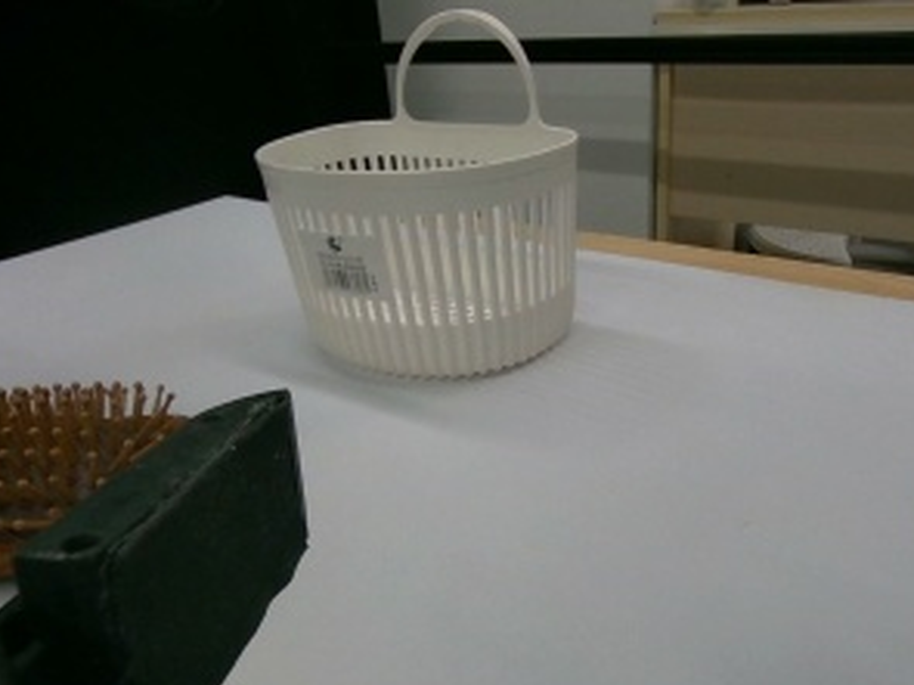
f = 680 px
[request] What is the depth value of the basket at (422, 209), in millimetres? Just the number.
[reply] 276
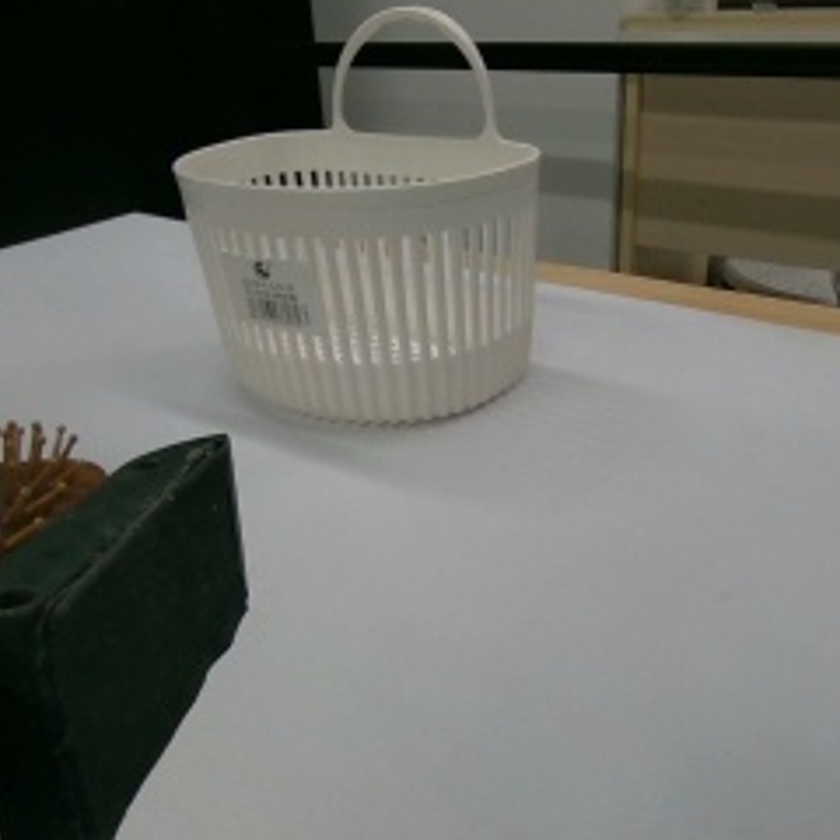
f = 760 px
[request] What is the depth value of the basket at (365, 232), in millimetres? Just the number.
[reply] 274
